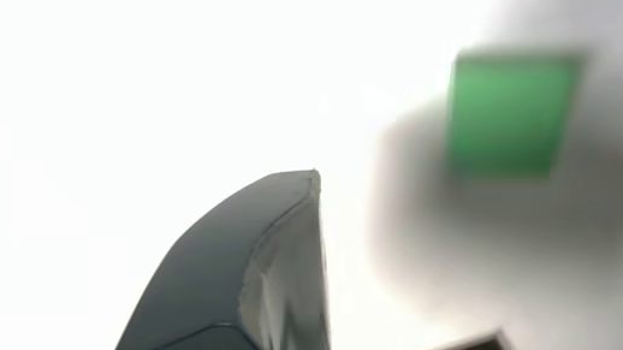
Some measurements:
width check, the blurred green cube vs 0.02 meters: is it wider
Reply YES or NO.
Answer:
YES.
